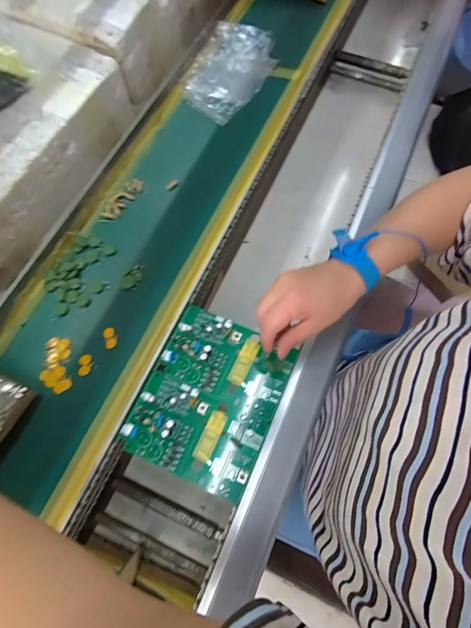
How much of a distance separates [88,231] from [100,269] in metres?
0.065

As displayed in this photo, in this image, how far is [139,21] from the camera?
0.541 m

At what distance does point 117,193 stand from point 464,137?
31.88 inches

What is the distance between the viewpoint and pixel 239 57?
1.851 feet

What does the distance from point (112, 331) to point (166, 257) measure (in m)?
0.126

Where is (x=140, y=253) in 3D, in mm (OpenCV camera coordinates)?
(-132, -83, 446)

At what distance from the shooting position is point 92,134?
0.516 m

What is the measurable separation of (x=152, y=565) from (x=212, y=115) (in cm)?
66.8

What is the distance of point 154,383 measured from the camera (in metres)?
0.387

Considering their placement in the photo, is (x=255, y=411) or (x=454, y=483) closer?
(x=454, y=483)

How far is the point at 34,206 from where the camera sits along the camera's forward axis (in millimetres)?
468

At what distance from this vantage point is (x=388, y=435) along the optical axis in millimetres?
240

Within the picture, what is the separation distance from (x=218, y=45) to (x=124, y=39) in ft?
0.527

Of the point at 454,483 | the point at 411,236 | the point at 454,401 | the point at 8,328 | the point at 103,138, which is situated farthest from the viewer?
the point at 103,138

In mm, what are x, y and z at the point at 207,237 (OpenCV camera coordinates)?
(-41, -112, 471)

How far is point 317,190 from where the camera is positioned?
57.2 cm

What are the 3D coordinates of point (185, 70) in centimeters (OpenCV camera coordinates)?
(-8.3, -41.1, 55.4)

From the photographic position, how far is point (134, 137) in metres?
0.529

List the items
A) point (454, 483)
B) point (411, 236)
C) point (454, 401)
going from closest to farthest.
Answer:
point (454, 483) < point (454, 401) < point (411, 236)

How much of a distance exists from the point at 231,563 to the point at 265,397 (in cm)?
24.2

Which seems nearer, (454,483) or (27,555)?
(454,483)

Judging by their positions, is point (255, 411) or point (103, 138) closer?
point (255, 411)

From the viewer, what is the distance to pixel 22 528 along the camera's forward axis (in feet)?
0.771
